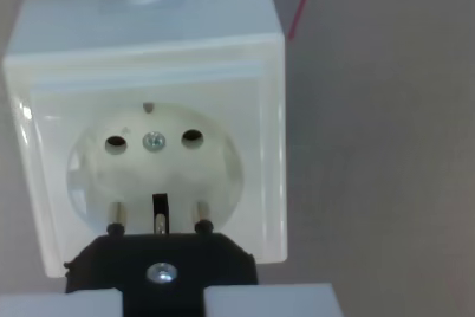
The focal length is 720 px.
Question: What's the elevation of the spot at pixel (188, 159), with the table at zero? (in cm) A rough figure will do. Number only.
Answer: 4

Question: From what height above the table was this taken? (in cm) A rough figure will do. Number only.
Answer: 19

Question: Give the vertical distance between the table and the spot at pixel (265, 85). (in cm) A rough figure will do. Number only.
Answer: 5

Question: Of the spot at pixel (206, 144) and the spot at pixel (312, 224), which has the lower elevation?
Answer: spot at pixel (312, 224)

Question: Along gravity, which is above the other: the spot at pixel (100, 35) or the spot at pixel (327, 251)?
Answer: spot at pixel (100, 35)

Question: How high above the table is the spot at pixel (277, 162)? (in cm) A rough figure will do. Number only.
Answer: 5

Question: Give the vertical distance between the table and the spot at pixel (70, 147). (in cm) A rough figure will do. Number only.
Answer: 5

